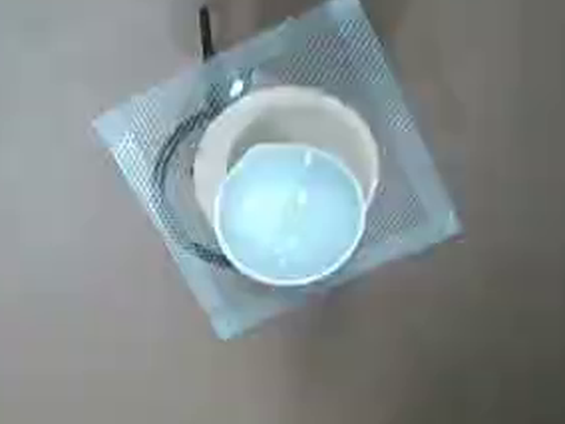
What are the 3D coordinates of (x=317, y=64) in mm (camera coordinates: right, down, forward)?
(15, -64, 339)

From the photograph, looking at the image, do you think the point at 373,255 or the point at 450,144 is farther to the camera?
the point at 450,144

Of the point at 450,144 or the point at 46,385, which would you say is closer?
the point at 450,144

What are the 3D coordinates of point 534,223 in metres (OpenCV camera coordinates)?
(0.168, 0.008, 0.524)

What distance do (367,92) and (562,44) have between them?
195 millimetres

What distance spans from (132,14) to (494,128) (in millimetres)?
235

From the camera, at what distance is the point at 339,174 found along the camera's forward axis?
13.27 inches

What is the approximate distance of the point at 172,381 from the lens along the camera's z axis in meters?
0.546

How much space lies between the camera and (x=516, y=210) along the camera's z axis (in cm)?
51.9

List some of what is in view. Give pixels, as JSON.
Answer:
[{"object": "square wire-mesh stand", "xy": [402, 152]}]

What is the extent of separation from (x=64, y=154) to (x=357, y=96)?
21.3cm

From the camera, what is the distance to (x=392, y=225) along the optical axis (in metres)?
0.372

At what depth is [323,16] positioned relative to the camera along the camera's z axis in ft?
1.084

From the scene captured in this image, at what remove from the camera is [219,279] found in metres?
0.379

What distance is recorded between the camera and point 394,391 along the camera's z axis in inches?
22.26

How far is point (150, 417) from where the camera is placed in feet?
1.822

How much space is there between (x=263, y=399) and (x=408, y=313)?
12.1 centimetres
